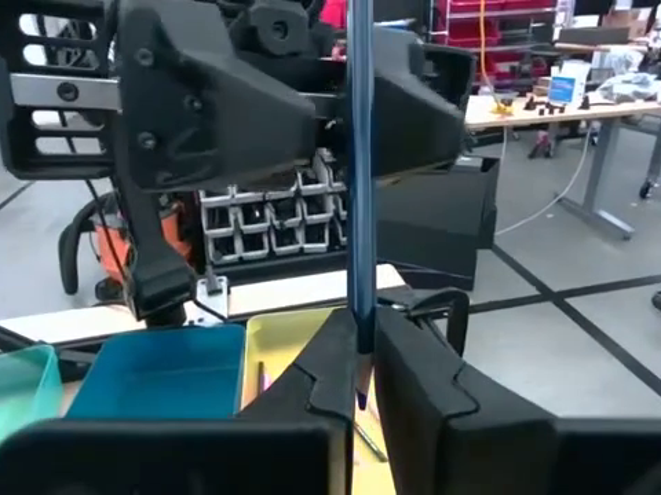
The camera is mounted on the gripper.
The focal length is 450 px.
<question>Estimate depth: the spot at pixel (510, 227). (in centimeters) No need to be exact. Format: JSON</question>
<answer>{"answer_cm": 294}</answer>
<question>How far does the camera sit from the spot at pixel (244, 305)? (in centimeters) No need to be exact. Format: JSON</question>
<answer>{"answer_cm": 72}</answer>
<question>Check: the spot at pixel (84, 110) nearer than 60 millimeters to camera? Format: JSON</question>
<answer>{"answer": false}</answer>
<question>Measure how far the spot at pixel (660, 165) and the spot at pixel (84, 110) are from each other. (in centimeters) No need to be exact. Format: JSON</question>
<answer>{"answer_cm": 392}</answer>
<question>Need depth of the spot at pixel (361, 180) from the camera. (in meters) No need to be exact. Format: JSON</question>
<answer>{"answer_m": 0.11}</answer>
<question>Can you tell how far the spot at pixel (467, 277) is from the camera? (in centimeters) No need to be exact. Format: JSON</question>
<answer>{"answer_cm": 214}</answer>
